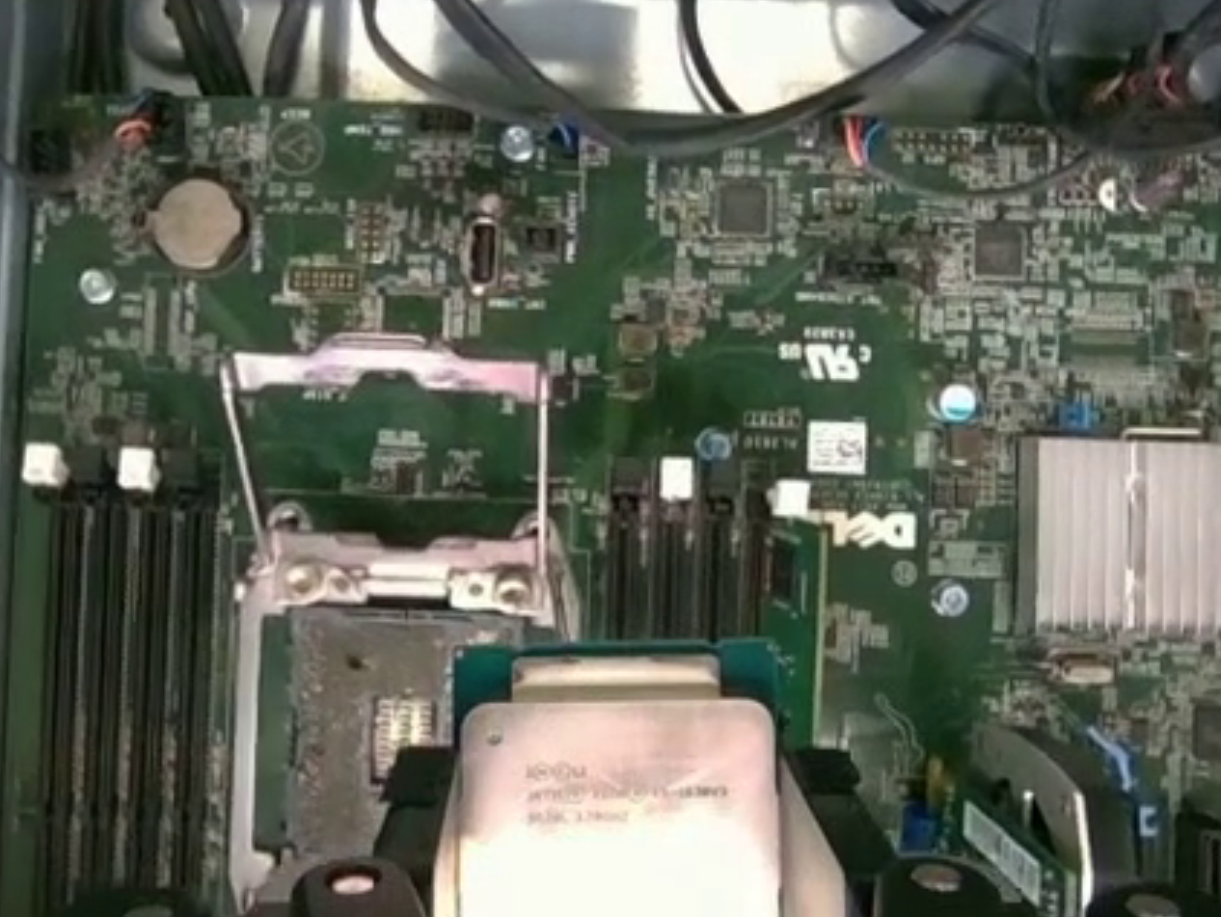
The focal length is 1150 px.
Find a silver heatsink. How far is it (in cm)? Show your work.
Location: (1129, 539)
Edge pixels: (1129, 438), (1129, 632)
Size in pixels = 632 − 438 = 194 px
True size ≈ 4.2 cm
Depth = focal length × true size / size in pixels = 1150 × 4.2 / 194 = 24.9 cm
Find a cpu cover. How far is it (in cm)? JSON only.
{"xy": [392, 360], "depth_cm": 25.6}
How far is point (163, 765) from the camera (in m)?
0.256
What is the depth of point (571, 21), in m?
0.276
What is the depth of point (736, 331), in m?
0.259
